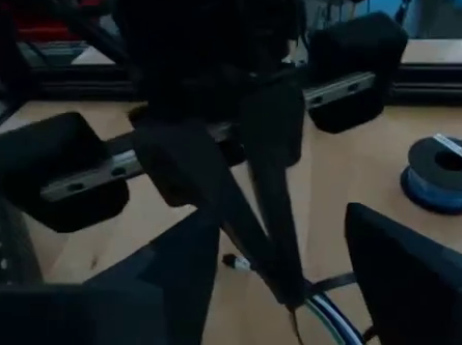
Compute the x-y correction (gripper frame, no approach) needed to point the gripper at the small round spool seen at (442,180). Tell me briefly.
It's 14.6 centimeters right and 5.7 centimeters down.
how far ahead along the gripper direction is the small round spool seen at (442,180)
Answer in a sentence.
The forward offset of the small round spool seen at (442,180) from the gripper's fingertips along the tool axis is 15.7 centimeters.
